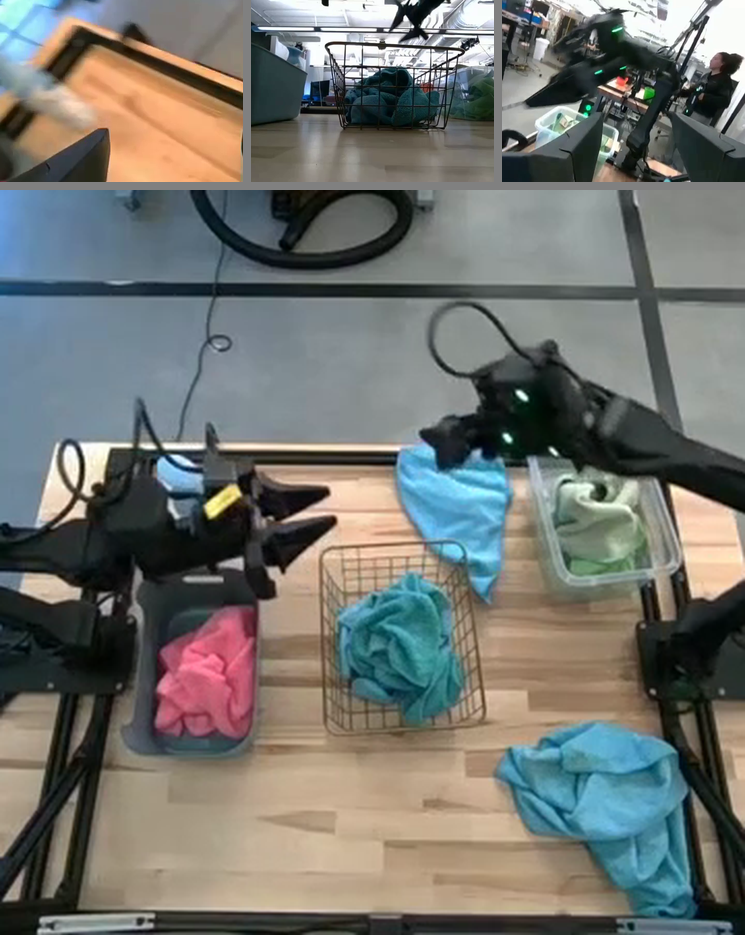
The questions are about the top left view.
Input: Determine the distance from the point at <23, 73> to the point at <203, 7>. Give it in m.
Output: Close to 1.606m.
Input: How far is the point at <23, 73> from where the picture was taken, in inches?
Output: About 16.1in.
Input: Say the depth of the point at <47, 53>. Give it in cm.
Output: Approximately 71.6cm.
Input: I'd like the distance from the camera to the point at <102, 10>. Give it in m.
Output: Its depth is about 2.320m.
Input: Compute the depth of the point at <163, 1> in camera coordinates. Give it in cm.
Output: I'd say 198.2cm.
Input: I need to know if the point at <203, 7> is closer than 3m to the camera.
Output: yes
